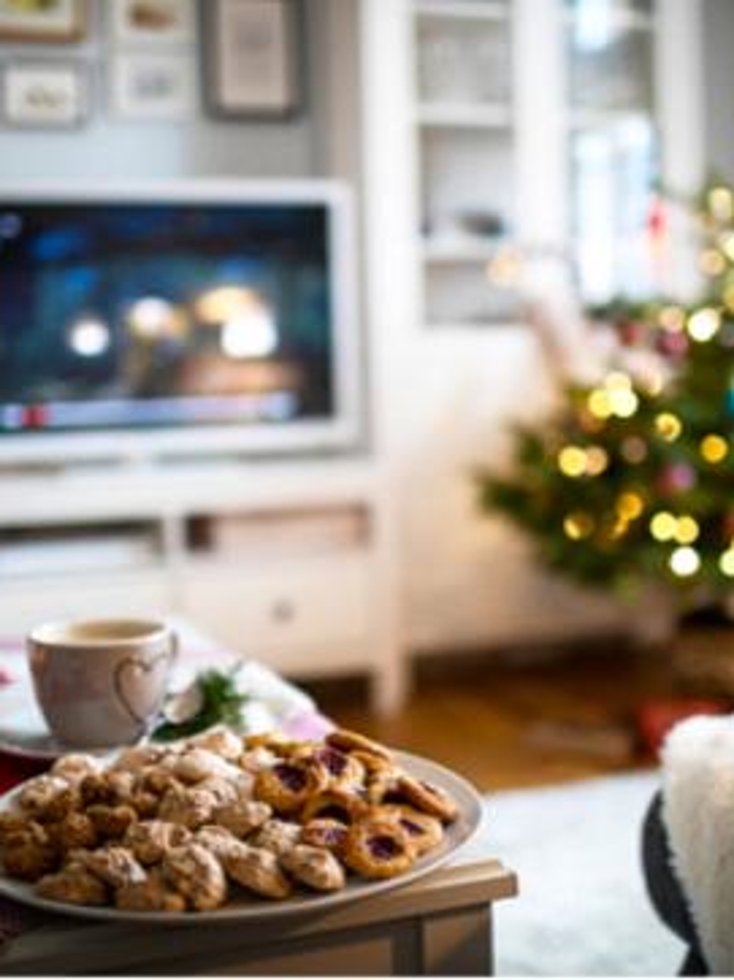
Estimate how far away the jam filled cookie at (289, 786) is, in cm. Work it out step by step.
Endpoints: (253, 786), (325, 786)
True span ≈ 4.5 cm
Apparent span = 325 − 253 = 72 px
Focal length ≈ 1400 px
Depth = focal length × true span ÷ apparent span = 1400 × 4.5 ÷ 72 = 87.5 cm
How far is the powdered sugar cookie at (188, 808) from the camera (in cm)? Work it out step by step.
Endpoints: (158, 805), (217, 805)
True span ≈ 3.5 cm
Apparent span = 217 − 158 = 59 px
Depth = focal length × true span ÷ apparent span = 1400 × 3.5 ÷ 59 = 83.1 cm
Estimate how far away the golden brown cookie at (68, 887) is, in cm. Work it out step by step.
Endpoints: (37, 882), (108, 893)
True span ≈ 3.9 cm
Apparent span = √((108 − 37)² + (893 − 882)²) = 72 px
Depth = focal length × true span ÷ apparent span = 1400 × 3.9 ÷ 72 = 75.8 cm
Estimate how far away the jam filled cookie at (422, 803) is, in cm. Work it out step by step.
Endpoints: (391, 785), (458, 813)
True span ≈ 4.5 cm
Apparent span = √((458 − 391)² + (813 − 785)²) = 73 px
Depth = focal length × true span ÷ apparent span = 1400 × 4.5 ÷ 73 = 86.3 cm
